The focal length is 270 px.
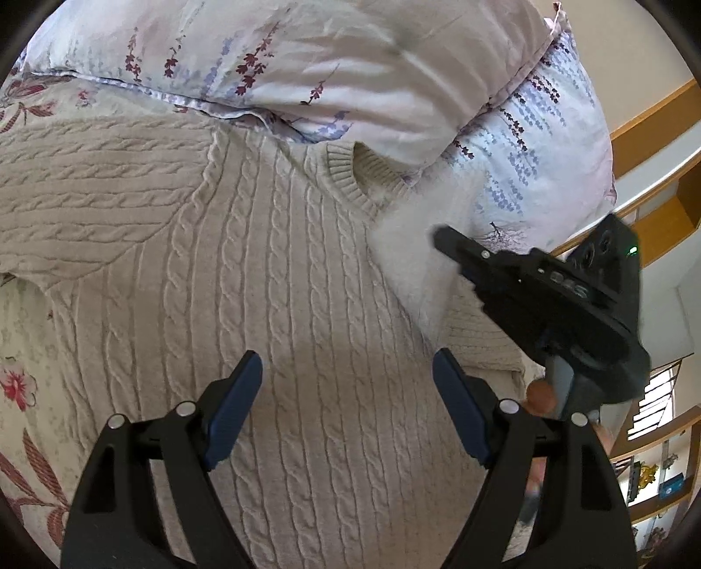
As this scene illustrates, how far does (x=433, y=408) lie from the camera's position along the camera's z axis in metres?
0.20

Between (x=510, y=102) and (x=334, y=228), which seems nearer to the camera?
(x=334, y=228)

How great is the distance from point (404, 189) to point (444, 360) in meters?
0.24

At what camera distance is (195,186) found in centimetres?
14.0

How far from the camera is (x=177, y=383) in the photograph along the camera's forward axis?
97mm

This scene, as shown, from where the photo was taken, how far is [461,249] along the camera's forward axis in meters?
0.16

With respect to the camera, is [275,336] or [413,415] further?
[413,415]

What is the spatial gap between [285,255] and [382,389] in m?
0.11

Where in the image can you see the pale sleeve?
[408,263]

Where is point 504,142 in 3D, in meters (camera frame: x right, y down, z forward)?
(0.208, -0.194, 0.280)

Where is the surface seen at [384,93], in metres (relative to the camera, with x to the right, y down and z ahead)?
(0.031, -0.167, 0.187)

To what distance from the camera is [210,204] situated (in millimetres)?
145

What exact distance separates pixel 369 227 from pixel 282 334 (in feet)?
0.43

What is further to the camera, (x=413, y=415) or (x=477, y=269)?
(x=413, y=415)

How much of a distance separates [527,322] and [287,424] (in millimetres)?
149

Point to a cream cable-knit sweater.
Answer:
[272,280]

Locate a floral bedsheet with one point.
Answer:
[22,394]

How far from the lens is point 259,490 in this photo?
0.10m

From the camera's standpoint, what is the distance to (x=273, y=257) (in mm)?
162

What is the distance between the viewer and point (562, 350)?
123mm
